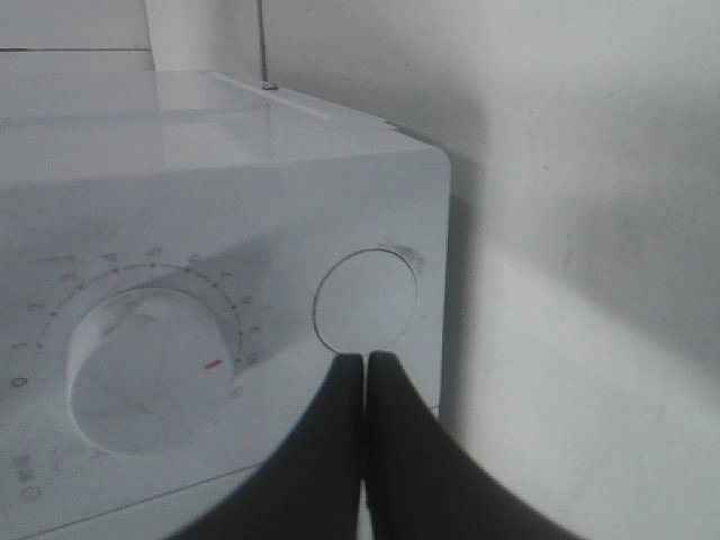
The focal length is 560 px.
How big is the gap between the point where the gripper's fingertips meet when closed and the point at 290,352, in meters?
0.05

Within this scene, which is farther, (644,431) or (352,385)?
(644,431)

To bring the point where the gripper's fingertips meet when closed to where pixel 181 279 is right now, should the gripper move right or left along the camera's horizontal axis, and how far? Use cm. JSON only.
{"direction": "left", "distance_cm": 4.5}

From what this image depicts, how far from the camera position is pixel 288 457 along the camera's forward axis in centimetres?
7.8

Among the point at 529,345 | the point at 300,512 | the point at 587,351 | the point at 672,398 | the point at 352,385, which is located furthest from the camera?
the point at 529,345

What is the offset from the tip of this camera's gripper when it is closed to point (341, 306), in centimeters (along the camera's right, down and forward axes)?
(-0.6, -1.4, 4.7)

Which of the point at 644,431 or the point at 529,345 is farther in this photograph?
the point at 529,345

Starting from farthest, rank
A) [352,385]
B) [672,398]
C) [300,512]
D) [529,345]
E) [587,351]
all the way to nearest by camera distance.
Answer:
[529,345] → [587,351] → [672,398] → [352,385] → [300,512]

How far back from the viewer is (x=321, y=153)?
0.15 m

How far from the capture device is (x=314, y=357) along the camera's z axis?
6.64 inches

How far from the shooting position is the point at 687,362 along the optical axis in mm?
127

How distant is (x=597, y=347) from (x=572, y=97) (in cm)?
6.6

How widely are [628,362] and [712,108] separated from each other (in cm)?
6.3

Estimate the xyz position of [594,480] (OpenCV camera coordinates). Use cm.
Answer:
(6.5, 6.5, 15.9)

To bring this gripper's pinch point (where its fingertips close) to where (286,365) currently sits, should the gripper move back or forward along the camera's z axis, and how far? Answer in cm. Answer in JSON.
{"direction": "forward", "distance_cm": 4.5}

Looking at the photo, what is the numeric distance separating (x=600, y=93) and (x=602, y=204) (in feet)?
0.09

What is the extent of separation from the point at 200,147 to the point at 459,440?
148 millimetres

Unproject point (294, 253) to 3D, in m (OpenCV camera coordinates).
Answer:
(-0.018, 0.001, 0.154)

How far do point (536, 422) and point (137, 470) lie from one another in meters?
0.12

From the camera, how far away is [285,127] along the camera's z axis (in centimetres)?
19.1

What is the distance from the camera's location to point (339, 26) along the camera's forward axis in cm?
26.8

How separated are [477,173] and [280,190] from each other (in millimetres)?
72

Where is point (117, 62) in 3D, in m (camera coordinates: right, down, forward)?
(-0.321, -0.246, 0.750)

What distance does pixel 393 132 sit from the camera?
187 mm

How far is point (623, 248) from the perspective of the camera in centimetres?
13.8

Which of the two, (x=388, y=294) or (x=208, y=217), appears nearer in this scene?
(x=208, y=217)

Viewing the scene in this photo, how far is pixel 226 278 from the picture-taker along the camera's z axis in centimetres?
14.8
